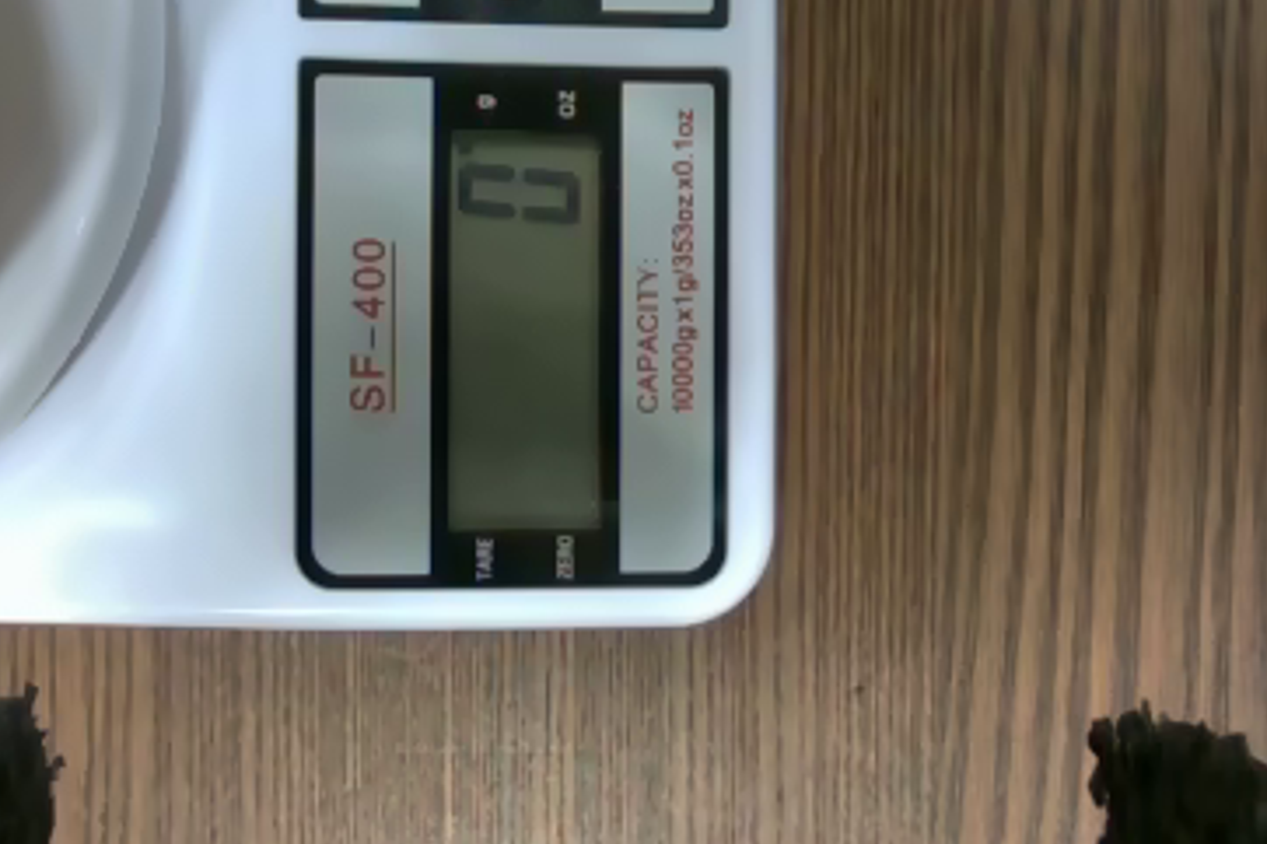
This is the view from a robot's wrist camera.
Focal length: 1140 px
Kindly provide the distance between the display near 526,173 and the white scale near 327,376. Answer in centimetres.
Answer:
3.7 cm
What's the actual width across the display near 526,173 in centimetres?
Answer:
1.9 cm
How big is the display near 526,173 along its longest side in centimetres?
Answer:
5.1 cm
In this picture, how far from the camera is the display near 526,173 in centimetres?
Answer:
14.8 cm
Camera distance of the white scale near 327,376 in centimetres?
Answer:
14.6 cm
